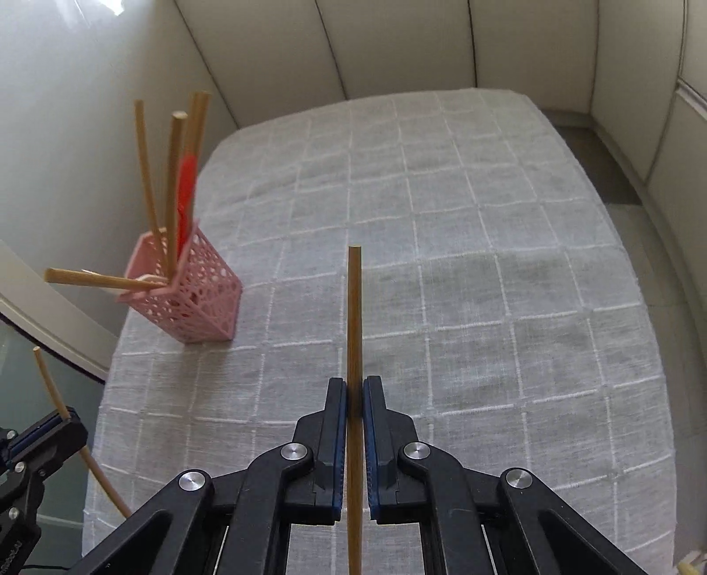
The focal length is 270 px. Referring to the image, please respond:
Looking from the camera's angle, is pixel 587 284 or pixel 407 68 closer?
pixel 587 284

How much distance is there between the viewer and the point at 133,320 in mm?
283

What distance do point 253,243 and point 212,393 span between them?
0.16 meters

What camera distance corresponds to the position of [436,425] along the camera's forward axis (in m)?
0.17

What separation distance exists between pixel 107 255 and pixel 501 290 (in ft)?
2.14

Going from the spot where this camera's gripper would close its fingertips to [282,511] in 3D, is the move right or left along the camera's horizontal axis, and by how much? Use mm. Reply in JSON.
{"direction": "left", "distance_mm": 18}

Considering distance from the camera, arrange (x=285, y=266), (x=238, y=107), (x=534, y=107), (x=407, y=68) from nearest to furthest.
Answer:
(x=285, y=266), (x=534, y=107), (x=407, y=68), (x=238, y=107)

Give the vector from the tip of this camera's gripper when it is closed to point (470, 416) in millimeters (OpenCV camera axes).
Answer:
(76, 46, 42)

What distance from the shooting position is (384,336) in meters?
0.21

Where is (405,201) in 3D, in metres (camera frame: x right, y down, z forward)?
(0.053, -0.083, 0.283)

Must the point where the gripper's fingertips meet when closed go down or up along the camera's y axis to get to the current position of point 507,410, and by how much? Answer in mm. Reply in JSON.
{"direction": "down", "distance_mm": 43}

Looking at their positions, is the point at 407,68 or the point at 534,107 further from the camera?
the point at 407,68

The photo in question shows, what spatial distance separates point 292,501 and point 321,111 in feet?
1.66

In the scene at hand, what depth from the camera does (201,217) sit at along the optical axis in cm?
35.3

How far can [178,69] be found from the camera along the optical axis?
58.0cm

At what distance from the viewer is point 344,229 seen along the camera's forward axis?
280 millimetres

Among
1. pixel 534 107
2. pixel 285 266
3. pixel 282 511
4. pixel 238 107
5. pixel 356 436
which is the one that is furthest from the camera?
pixel 238 107

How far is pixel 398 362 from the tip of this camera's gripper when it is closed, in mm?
81

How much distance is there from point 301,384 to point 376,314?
7.6 centimetres

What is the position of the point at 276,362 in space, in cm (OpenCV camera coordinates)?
(-5.7, 5.7, 22.3)

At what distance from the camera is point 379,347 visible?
211mm

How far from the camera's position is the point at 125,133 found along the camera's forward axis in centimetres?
46.4

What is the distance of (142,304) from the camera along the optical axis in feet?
0.63

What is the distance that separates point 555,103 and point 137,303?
116.0 cm

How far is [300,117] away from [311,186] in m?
0.20

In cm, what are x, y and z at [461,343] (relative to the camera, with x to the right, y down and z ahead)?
(7.7, 3.8, 19.8)

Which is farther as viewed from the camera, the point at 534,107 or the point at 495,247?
the point at 534,107
